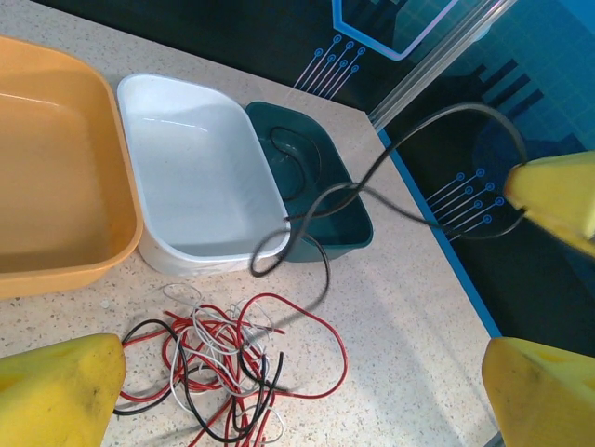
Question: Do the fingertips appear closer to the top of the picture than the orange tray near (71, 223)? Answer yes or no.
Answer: No.

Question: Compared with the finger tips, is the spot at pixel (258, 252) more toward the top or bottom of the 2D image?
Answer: The spot at pixel (258, 252) is nearer the top of the 2D image than the finger tips.

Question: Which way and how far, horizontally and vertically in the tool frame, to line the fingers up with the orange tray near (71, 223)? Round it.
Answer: The gripper should go 0.22 metres to the left and 0.08 metres down.

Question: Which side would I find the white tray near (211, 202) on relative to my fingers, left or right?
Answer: The answer is left.

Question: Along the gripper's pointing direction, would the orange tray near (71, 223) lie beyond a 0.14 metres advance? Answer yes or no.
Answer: Yes

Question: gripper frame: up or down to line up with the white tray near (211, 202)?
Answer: In the tool frame, pointing straight at the white tray near (211, 202) requires the gripper to move down.

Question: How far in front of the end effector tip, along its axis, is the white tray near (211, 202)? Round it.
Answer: 0.34 metres along the approach axis.

